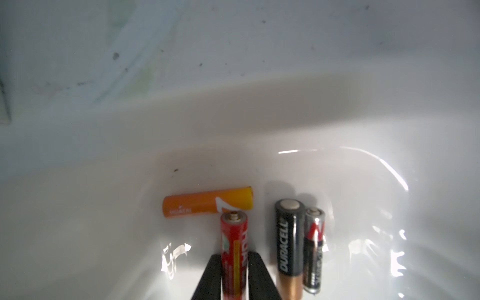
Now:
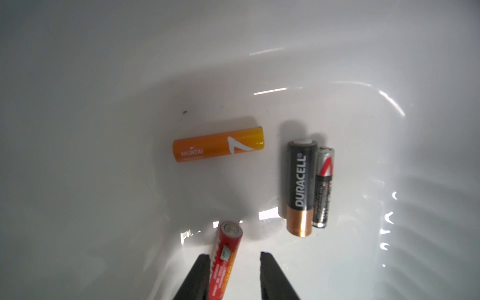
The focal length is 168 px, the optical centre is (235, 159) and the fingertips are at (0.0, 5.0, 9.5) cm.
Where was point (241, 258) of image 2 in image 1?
out of view
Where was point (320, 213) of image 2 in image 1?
[310, 278]
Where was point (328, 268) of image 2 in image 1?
out of view
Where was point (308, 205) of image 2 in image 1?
[295, 271]
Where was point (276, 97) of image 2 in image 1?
[268, 159]
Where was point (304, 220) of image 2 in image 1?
[293, 285]
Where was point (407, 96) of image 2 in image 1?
[410, 169]
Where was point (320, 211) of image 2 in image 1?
[309, 276]
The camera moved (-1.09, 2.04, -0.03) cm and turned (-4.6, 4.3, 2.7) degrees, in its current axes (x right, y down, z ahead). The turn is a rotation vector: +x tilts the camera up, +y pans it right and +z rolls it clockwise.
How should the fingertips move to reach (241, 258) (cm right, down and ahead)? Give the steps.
Match in image 1: out of view, so can't triangulate
Estimated depth ≈ 10.7 cm
Right of the camera ≈ 0.4 cm
Down from the camera ≈ 5.9 cm
From the fingertips = (right, down, depth) − fingertips = (0.4, 5.9, 10.7) − (0.0, 5.0, 9.5) = (0.4, 0.9, 1.2) cm
Between the fingers? maybe
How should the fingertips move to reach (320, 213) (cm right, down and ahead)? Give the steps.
Match in image 1: (310, 278)
Lens distortion: small, but non-square pixels can throw off triangulation
Estimated depth ≈ 9.2 cm
Right of the camera ≈ 4.7 cm
Down from the camera ≈ 2.8 cm
From the fingertips = (right, down, depth) − fingertips = (4.7, 2.8, 9.2) − (0.0, 5.0, 9.5) = (4.7, -2.2, -0.3) cm
Between the fingers? no
